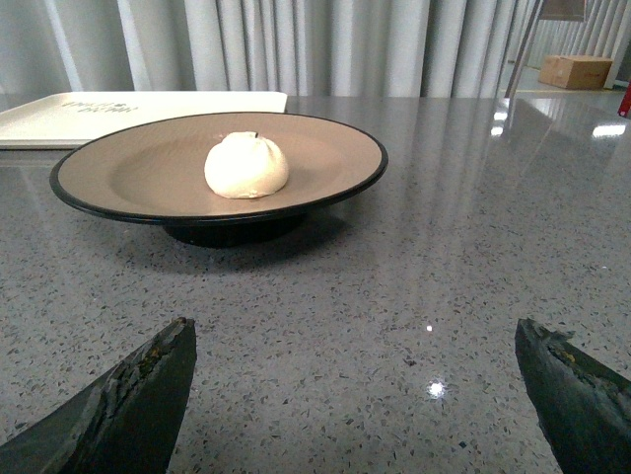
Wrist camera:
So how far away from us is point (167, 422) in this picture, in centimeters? approx. 8.5 centimeters
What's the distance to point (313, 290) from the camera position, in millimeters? approx. 215 millimeters
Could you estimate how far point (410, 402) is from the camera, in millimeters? approx. 154 millimeters
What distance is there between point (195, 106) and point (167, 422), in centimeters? approx. 59.3 centimeters
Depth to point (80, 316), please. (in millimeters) approx. 197 millimeters
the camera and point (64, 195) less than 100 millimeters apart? no
